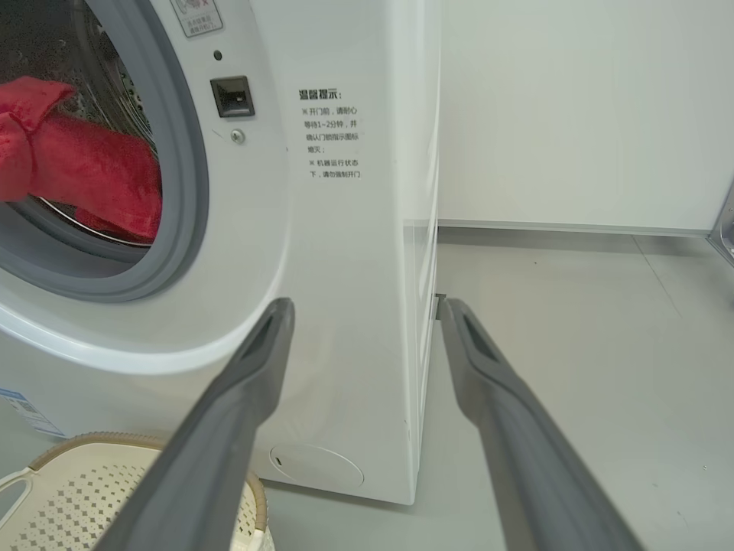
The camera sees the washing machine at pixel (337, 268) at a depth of 24.5 cm.
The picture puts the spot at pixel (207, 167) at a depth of 24.2 cm.
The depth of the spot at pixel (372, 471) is 39.4 cm.
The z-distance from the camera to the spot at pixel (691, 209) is 75.3 cm.
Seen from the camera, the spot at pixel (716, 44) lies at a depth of 59.2 cm.
